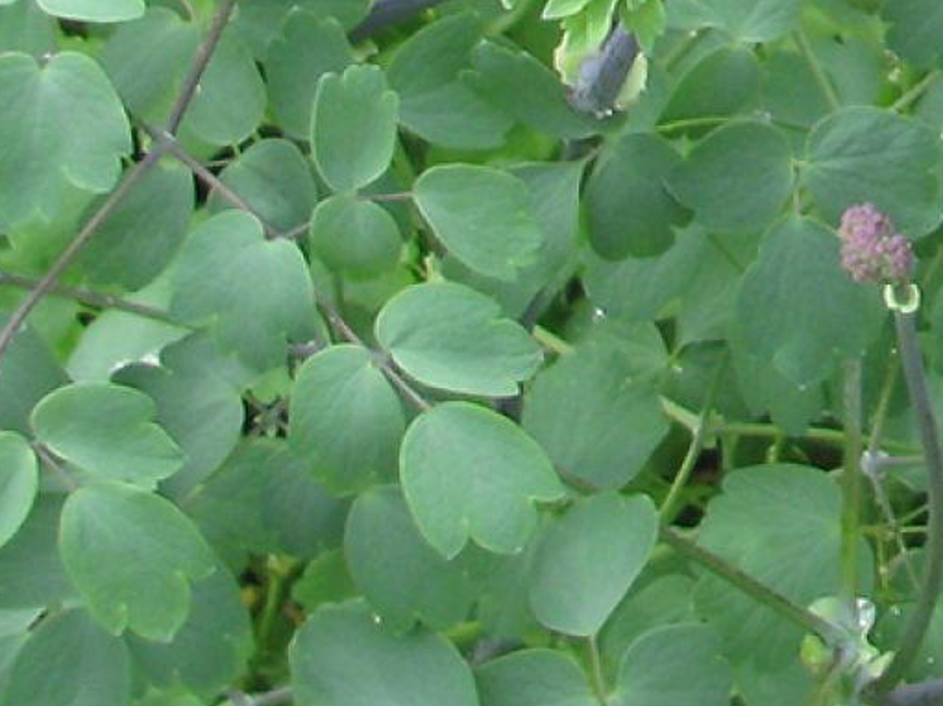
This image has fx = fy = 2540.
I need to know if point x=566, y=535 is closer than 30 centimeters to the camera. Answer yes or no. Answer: no
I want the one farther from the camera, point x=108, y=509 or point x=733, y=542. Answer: point x=733, y=542
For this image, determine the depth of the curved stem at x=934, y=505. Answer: approx. 36.4 centimeters
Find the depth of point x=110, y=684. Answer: approx. 37.0 centimeters
